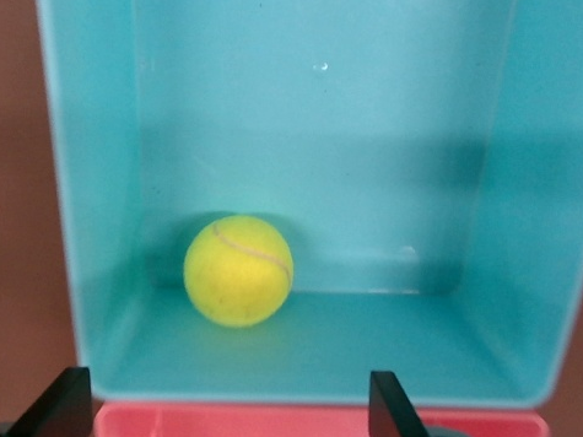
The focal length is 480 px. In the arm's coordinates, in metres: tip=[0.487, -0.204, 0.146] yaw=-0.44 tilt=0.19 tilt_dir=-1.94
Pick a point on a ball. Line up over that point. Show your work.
Ball: pixel (238, 270)
Spot straight below the gripper: (241, 256)
Offset right in the image ≈ -0.001 m
Offset up in the image ≈ -0.008 m
Image right, in the arm's axes = (cos(yaw), sin(yaw)) = (cos(-0.44), sin(-0.44)) = (0.905, -0.426)
Image up, in the arm's axes = (-sin(yaw), cos(yaw)) = (0.426, 0.905)
Move = offset right × image right + offset up × image up = -0.001 × (0.905, -0.426) + (-0.008) × (0.426, 0.905) = (-0.004, -0.007) m
Goal = tip + move = (0.487, -0.204) + (-0.004, -0.007) = (0.483, -0.211) m
Distance to move = √((-0.004)² + (-0.007)²) = 0.008 m
Lined up to begin with (within 0.02 m)? 0.008 < 0.02, so yes
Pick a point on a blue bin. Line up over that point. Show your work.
Blue bin: pixel (90, 157)
Spot straight below the gripper: (241, 256)
Offset right in the image ≈ -0.069 m
Offset up in the image ≈ 0.062 m
Image right, in the arm's axes = (cos(yaw), sin(yaw)) = (cos(-0.44), sin(-0.44)) = (0.905, -0.426)
Image up, in the arm's axes = (-sin(yaw), cos(yaw)) = (0.426, 0.905)
Move = offset right × image right + offset up × image up = -0.069 × (0.905, -0.426) + 0.062 × (0.426, 0.905) = (-0.036, 0.086) m
Goal = tip + move = (0.487, -0.204) + (-0.036, 0.086) = (0.451, -0.118) m
Distance to move = √((-0.036)² + 0.086²) = 0.093 m
Lined up to begin with (within 0.02 m)? 0.093 ≥ 0.02, so no
